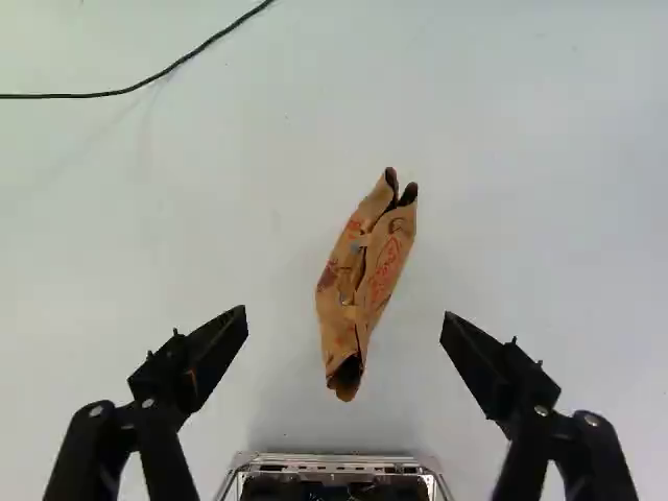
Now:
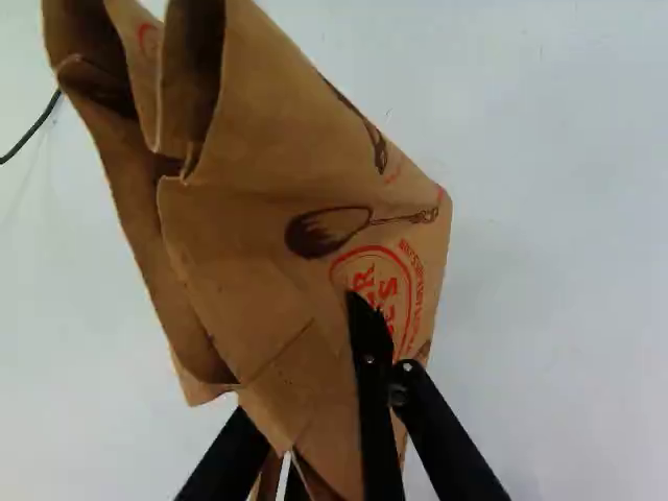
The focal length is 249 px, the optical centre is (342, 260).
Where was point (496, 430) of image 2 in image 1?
[407, 384]
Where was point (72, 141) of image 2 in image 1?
[177, 101]
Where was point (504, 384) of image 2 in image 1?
[420, 353]
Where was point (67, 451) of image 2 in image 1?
[69, 329]
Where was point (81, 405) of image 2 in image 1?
[102, 293]
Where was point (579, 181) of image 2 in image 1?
[495, 238]
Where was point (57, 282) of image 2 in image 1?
[124, 194]
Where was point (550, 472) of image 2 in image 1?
[435, 425]
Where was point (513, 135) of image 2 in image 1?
[464, 198]
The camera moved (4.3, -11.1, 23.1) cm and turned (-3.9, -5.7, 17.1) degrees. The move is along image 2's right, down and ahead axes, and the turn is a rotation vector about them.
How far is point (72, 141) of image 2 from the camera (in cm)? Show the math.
Match in image 1: (177, 101)
Lens distortion: too large to triangulate
Estimated depth ≈ 51.7 cm
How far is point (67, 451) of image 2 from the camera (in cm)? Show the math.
Match in image 1: (69, 329)
Lens distortion: too large to triangulate
Estimated depth ≈ 60.0 cm
